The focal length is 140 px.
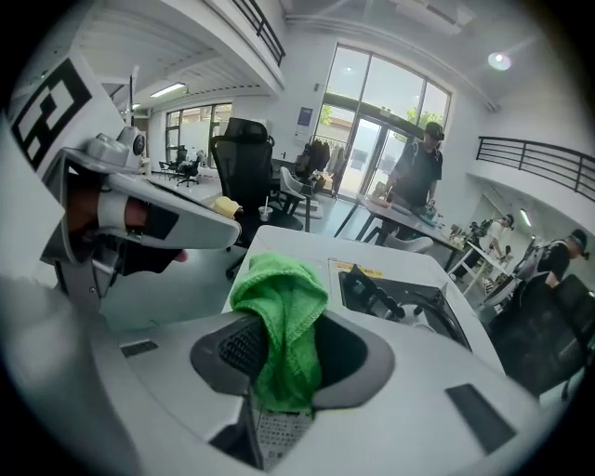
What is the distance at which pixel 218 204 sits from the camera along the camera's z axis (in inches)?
27.87

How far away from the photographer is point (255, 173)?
100.0 centimetres

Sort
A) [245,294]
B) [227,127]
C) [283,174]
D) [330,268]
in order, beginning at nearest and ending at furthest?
[245,294] → [330,268] → [227,127] → [283,174]

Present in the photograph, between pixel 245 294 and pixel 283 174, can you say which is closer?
pixel 245 294

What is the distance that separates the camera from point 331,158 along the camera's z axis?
307.6cm

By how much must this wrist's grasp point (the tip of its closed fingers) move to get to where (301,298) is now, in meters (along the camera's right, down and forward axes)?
(0.010, -0.013, -0.021)

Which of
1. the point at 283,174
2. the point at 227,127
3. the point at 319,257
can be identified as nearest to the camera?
the point at 319,257

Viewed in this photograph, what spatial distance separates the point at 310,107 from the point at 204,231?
3927 mm

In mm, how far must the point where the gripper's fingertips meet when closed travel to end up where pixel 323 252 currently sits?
250

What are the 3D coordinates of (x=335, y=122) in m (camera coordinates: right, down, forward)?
(0.934, -2.787, 2.822)

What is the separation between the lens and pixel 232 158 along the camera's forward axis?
848 millimetres

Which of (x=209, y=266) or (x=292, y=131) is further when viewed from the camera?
(x=292, y=131)

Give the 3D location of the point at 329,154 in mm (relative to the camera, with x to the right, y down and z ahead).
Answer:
(768, -1915, 2998)

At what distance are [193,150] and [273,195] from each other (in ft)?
10.98

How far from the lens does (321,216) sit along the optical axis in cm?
136.6

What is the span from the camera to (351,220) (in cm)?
264.8

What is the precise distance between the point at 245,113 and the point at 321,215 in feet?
11.97

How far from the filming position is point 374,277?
0.601 feet

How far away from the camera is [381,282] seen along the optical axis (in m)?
0.18

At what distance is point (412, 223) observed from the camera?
964mm

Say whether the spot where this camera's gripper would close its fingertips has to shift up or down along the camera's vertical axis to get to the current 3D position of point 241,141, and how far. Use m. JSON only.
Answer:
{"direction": "up", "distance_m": 0.719}

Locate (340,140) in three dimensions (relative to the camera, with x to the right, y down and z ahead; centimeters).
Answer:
(108.4, -236.0, 301.0)

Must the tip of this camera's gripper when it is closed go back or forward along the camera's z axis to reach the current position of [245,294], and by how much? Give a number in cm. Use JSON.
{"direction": "back", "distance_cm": 1.9}

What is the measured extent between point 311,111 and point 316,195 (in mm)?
2083

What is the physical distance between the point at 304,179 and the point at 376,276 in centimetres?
340.9

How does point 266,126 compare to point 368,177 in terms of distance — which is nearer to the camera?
point 266,126

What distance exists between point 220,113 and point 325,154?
11.050ft
